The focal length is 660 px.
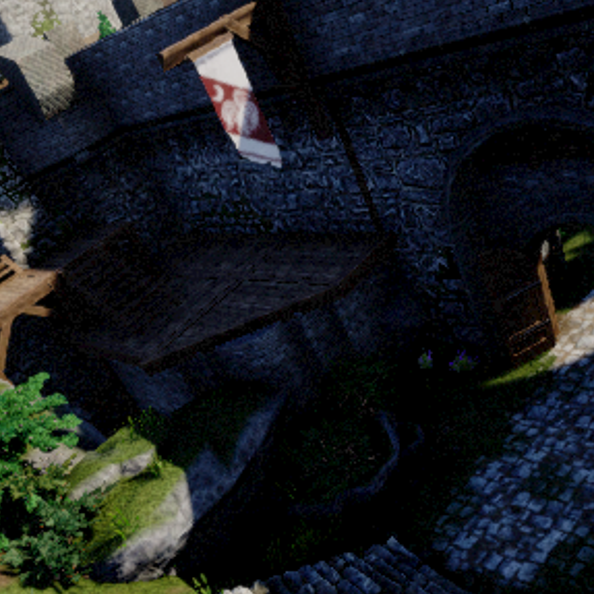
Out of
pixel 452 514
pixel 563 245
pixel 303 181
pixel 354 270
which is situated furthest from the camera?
pixel 563 245

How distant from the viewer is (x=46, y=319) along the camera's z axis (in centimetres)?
2168

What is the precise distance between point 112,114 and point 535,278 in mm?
14325

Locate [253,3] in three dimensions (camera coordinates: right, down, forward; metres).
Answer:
(-0.94, -6.24, 14.56)

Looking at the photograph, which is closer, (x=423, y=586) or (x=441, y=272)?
(x=423, y=586)

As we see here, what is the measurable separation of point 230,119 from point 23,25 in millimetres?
46899

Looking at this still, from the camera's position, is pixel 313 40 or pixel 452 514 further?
pixel 313 40

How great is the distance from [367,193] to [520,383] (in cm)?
622

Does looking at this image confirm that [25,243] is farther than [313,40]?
Yes

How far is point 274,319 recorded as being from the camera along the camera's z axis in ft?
54.4

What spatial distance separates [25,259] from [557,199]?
16.1 m

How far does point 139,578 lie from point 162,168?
14493 millimetres

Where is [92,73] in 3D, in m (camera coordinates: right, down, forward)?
(-6.53, -7.05, 21.47)

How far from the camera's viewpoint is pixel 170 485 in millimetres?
13247

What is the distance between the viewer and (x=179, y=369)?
17.5 m

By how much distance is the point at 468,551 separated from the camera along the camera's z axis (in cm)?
1225

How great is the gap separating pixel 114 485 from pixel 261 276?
743cm

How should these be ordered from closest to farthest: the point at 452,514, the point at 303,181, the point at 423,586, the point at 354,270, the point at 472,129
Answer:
the point at 423,586
the point at 452,514
the point at 472,129
the point at 354,270
the point at 303,181

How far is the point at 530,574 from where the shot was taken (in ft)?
37.4

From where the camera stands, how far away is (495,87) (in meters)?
13.2

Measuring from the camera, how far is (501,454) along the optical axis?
571 inches

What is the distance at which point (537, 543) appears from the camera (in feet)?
39.3

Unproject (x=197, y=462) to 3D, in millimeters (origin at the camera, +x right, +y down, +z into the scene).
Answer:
(-2131, 3578, 13974)
